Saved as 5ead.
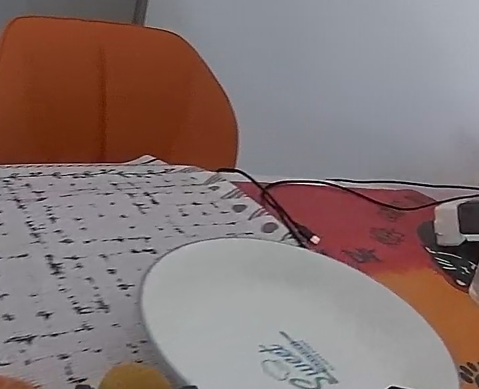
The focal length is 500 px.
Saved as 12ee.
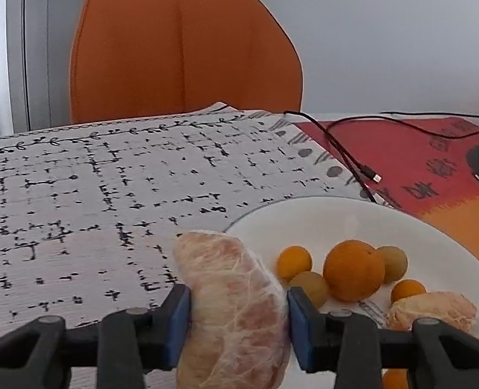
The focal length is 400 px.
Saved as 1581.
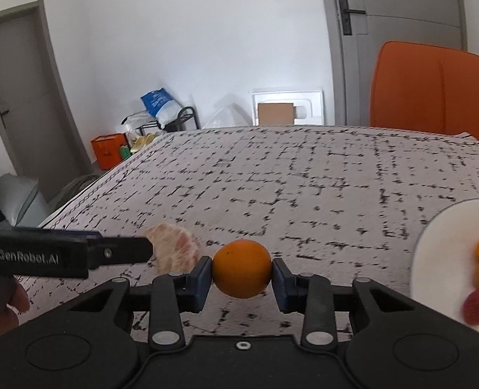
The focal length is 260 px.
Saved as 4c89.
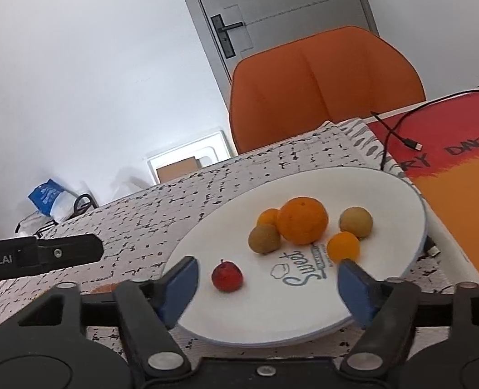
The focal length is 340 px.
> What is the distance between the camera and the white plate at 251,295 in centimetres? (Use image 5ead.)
34.5 centimetres
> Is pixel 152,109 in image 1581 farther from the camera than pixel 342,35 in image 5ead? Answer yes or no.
yes
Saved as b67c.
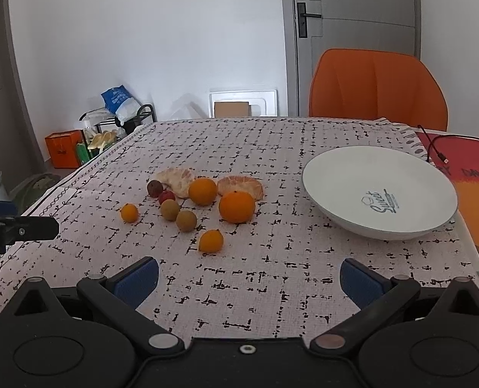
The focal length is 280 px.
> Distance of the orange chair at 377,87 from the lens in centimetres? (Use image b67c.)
80.5 centimetres
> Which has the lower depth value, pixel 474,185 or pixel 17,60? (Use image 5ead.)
pixel 17,60
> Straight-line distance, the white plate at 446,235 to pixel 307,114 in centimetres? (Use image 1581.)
154.6 centimetres
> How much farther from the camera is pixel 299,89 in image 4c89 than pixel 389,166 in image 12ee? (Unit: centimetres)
31.8 centimetres
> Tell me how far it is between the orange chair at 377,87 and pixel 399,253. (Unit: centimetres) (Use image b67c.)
73.3 centimetres
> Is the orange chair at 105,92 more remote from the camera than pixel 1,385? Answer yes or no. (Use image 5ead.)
yes
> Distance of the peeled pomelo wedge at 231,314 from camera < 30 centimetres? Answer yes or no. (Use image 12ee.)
yes
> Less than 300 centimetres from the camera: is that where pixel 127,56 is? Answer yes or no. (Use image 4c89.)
yes
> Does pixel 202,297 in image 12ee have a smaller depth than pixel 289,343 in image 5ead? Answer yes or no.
yes
